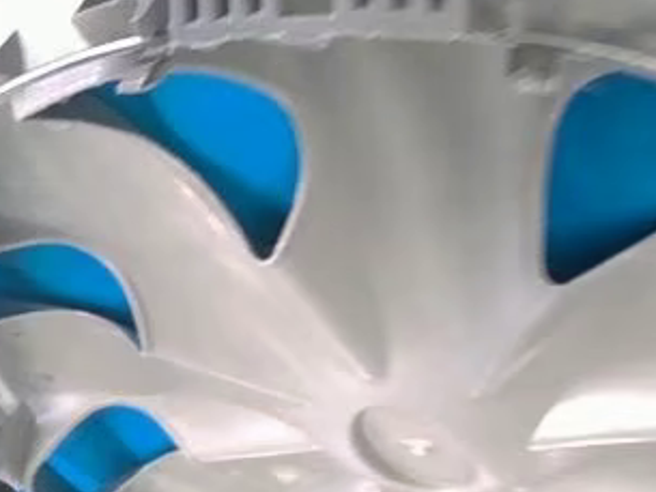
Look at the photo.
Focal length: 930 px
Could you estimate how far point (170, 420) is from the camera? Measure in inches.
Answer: 12.3
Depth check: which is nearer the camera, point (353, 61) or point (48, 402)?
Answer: point (353, 61)
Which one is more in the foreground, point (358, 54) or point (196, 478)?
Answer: point (358, 54)
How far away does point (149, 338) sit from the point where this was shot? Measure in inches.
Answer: 10.9
